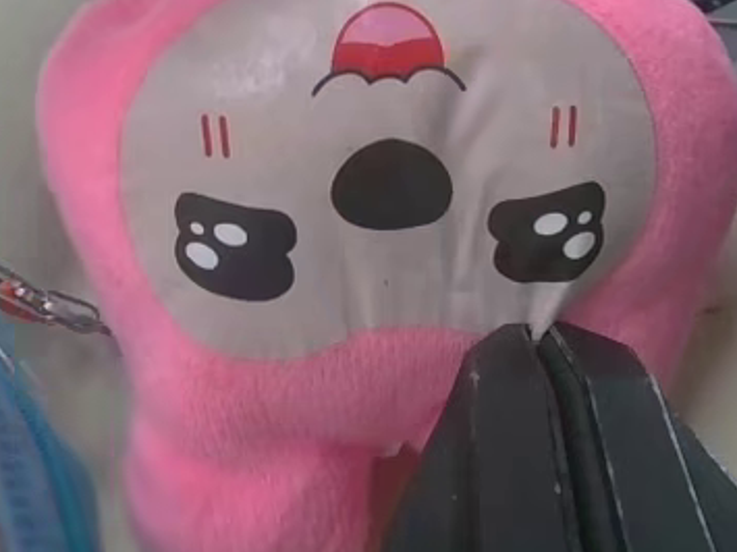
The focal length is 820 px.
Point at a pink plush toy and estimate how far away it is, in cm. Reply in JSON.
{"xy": [383, 208], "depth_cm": 9.8}
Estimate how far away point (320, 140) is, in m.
0.098
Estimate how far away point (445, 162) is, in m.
0.098
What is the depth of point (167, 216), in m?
0.102
